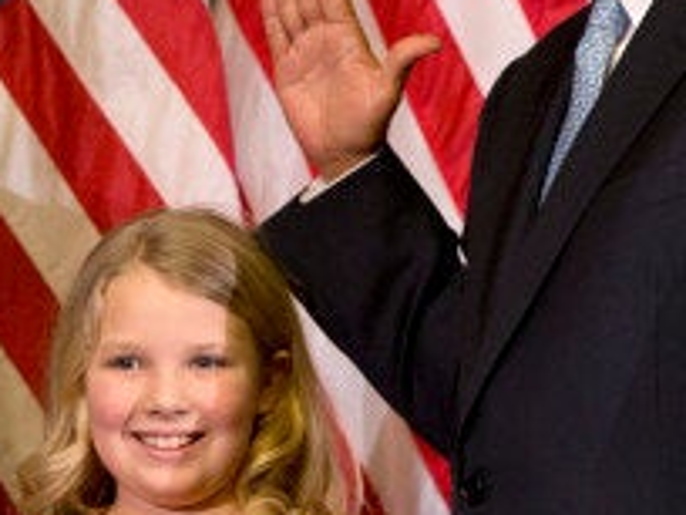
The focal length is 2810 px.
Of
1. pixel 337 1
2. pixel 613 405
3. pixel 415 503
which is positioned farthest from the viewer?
pixel 415 503

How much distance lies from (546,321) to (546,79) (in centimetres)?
38

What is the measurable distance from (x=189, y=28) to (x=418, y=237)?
1.13 m

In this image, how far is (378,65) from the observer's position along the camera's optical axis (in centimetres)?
286

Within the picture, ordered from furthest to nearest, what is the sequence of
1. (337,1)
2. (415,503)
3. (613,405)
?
1. (415,503)
2. (337,1)
3. (613,405)

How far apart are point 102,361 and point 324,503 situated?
0.31 m

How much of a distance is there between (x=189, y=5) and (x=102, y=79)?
161 millimetres

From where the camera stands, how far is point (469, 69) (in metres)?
3.82

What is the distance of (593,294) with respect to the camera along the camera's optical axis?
2431 millimetres

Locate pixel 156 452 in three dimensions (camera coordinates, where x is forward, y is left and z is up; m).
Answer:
(3.28, 0.22, -0.23)

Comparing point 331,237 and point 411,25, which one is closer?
point 331,237

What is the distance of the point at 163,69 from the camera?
152 inches

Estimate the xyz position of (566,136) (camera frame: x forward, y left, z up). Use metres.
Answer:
(2.63, -0.21, 0.11)

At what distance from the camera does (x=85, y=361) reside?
3.41 metres

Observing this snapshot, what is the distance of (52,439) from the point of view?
3.42 meters

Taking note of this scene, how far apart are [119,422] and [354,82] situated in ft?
2.06

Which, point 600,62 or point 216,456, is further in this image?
point 216,456

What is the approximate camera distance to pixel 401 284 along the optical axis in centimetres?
282

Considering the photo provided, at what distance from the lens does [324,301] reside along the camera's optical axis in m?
2.84

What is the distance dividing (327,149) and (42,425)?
108 centimetres

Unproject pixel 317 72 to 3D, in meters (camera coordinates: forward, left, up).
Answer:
(2.88, 0.03, 0.19)

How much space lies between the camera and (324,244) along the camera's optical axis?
9.26 feet
